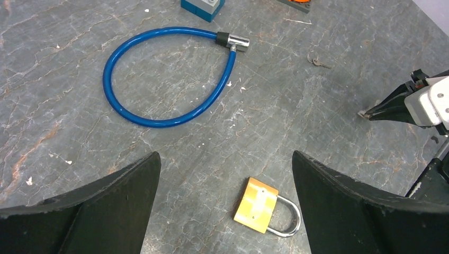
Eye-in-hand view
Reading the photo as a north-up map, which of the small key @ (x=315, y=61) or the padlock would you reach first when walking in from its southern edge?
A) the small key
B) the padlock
B) the padlock
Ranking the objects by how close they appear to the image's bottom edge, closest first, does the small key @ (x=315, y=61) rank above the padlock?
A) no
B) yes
A) no
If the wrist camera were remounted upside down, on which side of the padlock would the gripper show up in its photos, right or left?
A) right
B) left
A) right
